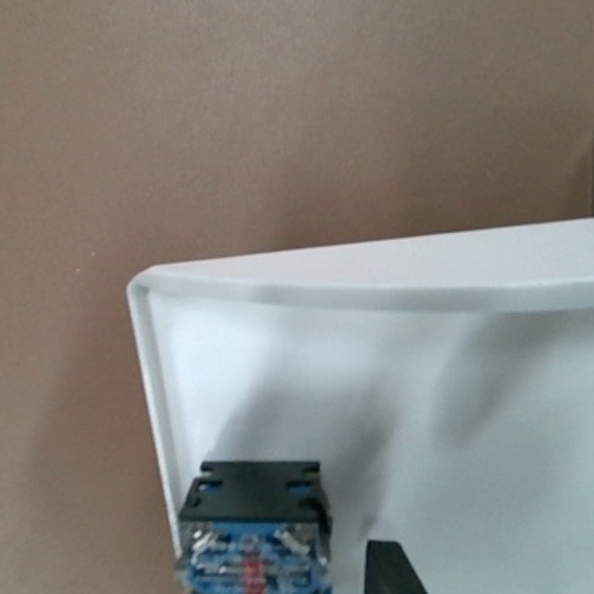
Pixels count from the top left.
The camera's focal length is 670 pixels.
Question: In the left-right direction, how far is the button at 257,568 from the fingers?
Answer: 0.8 inches right

